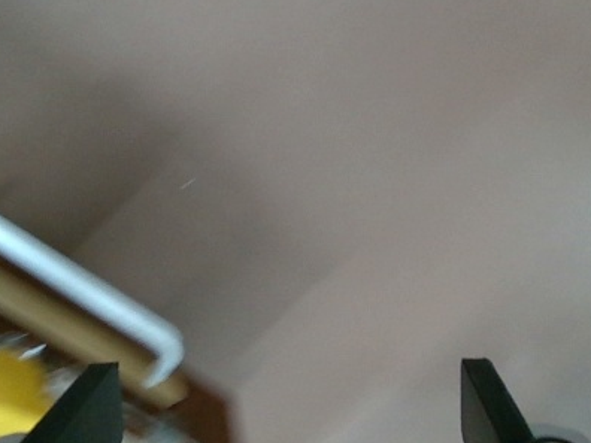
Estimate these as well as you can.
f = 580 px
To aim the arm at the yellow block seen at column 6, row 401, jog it 17.5 cm left and 9.8 cm down.
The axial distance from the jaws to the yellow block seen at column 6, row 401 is 15.8 cm.
